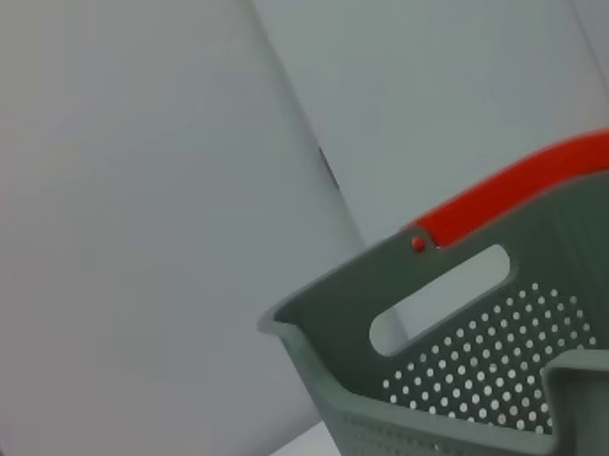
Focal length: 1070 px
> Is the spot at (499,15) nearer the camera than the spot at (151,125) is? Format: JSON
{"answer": true}
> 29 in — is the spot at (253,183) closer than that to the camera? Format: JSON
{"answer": false}
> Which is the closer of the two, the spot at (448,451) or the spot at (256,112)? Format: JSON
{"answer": "spot at (448,451)"}
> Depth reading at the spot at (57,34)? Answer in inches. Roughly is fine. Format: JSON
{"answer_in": 38}
